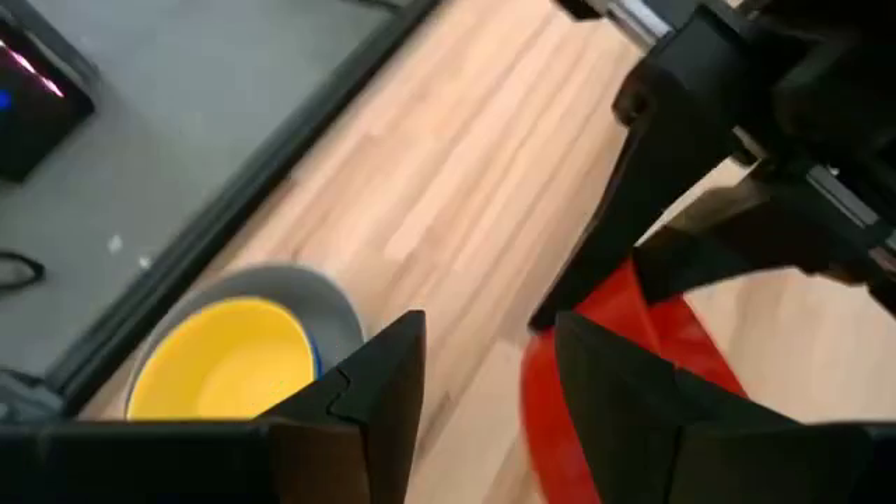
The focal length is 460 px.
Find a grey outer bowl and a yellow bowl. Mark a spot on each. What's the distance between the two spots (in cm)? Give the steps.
Grey outer bowl: pixel (294, 286), depth ≈ 31.6 cm
Yellow bowl: pixel (228, 364), depth ≈ 32.5 cm
Gap in the image plane ≈ 7.7 cm
Depth gap = 32.5 - 31.6 = 0.9 cm
Total distance = √(gap in the image plane² + depth gap²) = √(7.7² + 0.9²) = 7.8 cm
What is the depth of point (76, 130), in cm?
199.2
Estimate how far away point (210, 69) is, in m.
2.09
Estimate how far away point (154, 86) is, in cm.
208.6
